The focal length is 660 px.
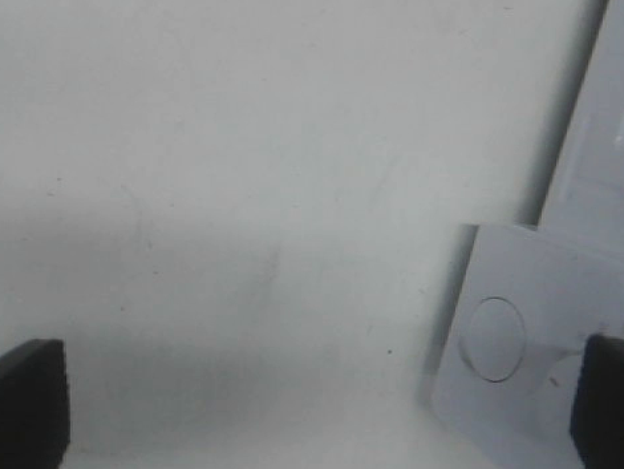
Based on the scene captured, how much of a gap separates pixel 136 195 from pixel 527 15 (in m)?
0.189

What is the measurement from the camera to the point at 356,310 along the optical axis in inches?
11.76

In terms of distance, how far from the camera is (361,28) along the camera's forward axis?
26.4cm

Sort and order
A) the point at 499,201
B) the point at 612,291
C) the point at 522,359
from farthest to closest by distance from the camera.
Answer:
the point at 499,201 → the point at 522,359 → the point at 612,291

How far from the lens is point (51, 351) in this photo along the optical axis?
0.113 m

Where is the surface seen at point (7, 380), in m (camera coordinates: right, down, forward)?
(-0.045, 0.021, 0.100)

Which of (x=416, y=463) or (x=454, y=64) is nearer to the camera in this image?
(x=454, y=64)

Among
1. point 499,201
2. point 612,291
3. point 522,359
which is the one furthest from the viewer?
point 499,201

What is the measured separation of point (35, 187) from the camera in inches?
9.01

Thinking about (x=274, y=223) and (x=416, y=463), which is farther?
(x=416, y=463)

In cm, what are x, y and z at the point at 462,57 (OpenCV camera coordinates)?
(6.6, -7.7, 28.7)

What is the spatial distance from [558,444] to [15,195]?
0.711ft

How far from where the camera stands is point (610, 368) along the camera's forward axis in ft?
0.356

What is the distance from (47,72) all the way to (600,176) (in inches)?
8.16

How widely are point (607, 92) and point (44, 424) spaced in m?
0.243

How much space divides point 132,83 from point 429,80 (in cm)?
12.5

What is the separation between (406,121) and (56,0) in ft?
0.472

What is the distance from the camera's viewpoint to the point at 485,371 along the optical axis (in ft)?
0.967

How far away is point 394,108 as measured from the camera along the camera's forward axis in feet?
0.918

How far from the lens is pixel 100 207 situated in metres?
0.240

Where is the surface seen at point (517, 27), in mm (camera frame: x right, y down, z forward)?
(92, -93, 294)

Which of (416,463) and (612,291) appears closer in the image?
(612,291)

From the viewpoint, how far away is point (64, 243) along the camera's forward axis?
0.238 metres
